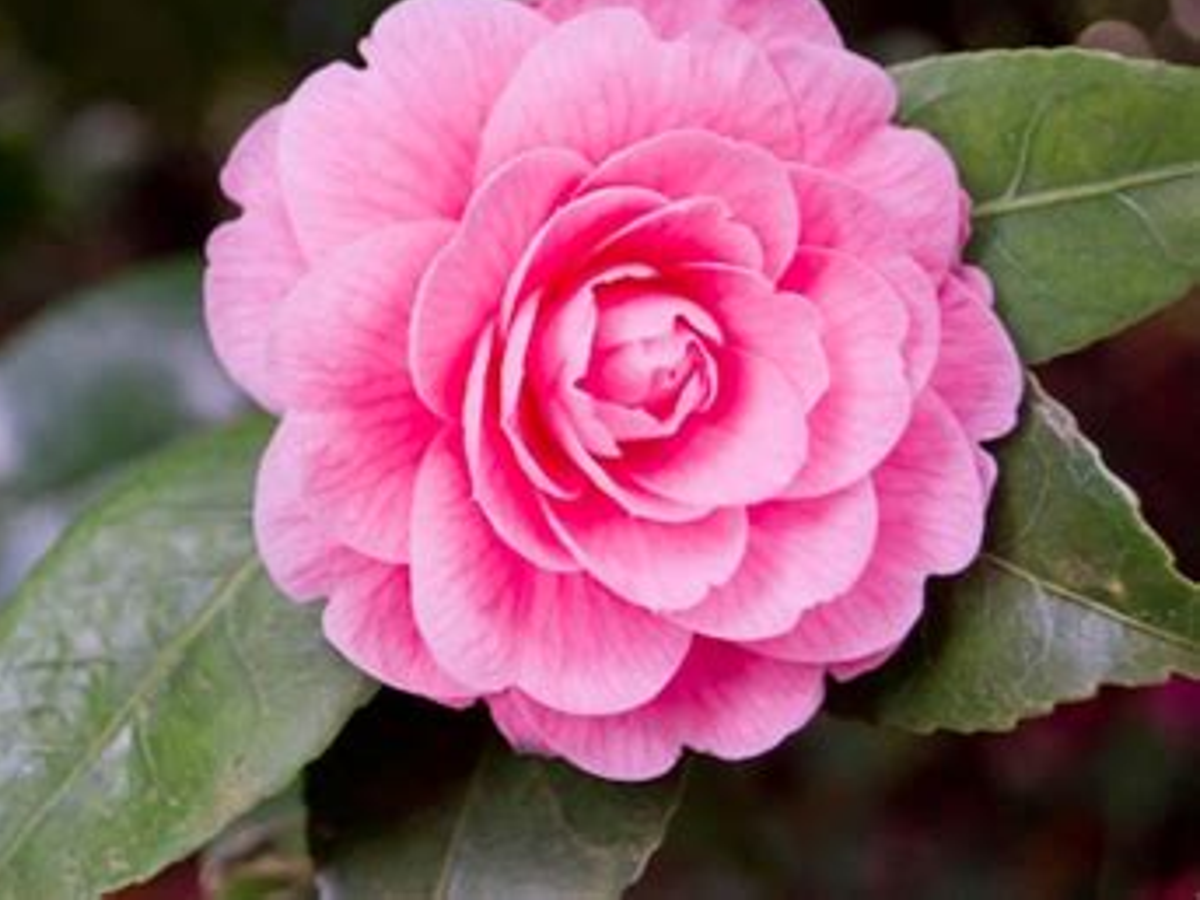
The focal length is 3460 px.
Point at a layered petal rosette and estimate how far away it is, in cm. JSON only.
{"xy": [613, 358], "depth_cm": 36.2}
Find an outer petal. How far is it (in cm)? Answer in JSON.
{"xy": [676, 716], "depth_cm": 36.2}
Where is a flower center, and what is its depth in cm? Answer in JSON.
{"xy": [655, 376], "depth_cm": 36.2}
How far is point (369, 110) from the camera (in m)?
0.362
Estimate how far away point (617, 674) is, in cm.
35.4
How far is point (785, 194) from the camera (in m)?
0.359
